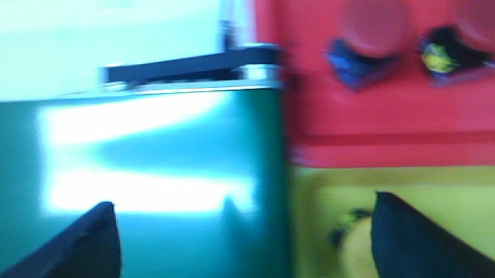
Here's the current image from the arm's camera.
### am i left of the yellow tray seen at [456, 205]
Yes

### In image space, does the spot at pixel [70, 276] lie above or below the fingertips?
Below

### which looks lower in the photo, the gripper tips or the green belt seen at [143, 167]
The gripper tips

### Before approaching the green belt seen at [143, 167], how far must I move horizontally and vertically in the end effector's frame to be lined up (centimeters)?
Left: 5.6 cm, down: 3.6 cm

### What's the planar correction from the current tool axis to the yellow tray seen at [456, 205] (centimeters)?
Right: 13.7 cm, down: 7.9 cm

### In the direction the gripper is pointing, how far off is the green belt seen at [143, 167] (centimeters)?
10.7 cm

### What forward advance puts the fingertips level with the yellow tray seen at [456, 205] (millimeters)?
133 mm

